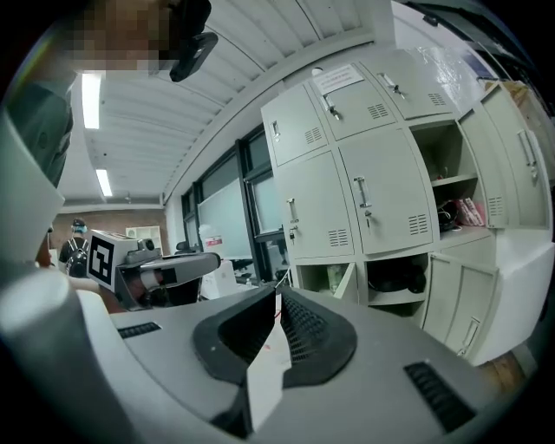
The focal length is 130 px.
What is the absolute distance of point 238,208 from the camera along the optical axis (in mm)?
1867

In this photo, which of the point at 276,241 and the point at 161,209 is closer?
the point at 276,241

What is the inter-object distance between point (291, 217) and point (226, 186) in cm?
179.1

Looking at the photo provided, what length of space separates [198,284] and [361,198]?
50.3cm

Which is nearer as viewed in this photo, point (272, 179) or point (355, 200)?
point (355, 200)

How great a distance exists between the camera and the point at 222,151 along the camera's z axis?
195.7 centimetres

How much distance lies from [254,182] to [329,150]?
4.522 ft

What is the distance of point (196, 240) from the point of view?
2.80 m

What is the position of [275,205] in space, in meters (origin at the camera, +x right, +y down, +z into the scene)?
(-0.035, -0.212, 1.558)

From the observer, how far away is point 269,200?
1.60 metres

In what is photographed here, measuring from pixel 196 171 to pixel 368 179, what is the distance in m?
2.92

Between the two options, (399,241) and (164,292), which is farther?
(399,241)

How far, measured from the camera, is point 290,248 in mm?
592

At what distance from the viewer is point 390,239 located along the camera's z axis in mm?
356

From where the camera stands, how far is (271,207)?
1587mm

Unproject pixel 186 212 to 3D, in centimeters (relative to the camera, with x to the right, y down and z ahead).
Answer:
(-250.8, -29.3, 312.7)

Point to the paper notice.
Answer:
(337, 80)

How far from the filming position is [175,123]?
134.2cm
